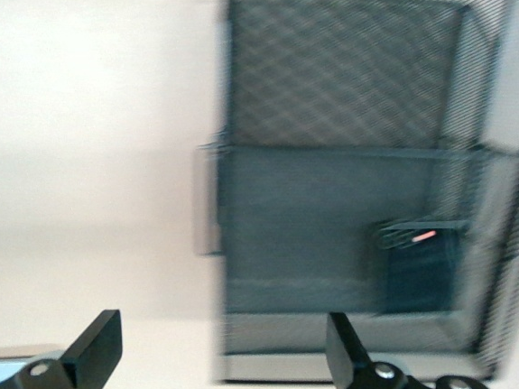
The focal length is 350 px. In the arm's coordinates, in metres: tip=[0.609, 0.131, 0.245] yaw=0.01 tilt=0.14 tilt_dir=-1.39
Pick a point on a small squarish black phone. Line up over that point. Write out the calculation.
Small squarish black phone: at (420, 264)
Going straight down, the gripper lands at: (233, 194)
Error right in the picture ≈ 0.224 m
Error up in the picture ≈ -0.093 m
Picture right, in the arm's axes = (cos(yaw), sin(yaw)) = (cos(0.01), sin(0.01)) = (1.000, 0.010)
Picture up, in the arm's axes = (-sin(yaw), cos(yaw)) = (-0.010, 1.000)
Move = error right × picture right + error up × picture up = 0.224 × (1.000, 0.010) + (-0.093) × (-0.010, 1.000) = (0.225, -0.091) m
Target = tip + move = (0.609, 0.131) + (0.225, -0.091) = (0.834, 0.040) m
Distance to move = √(0.225² + (-0.091)²) = 0.243 m
Lined up before the move (within 0.02 m)? 0.243 ≥ 0.02, so no
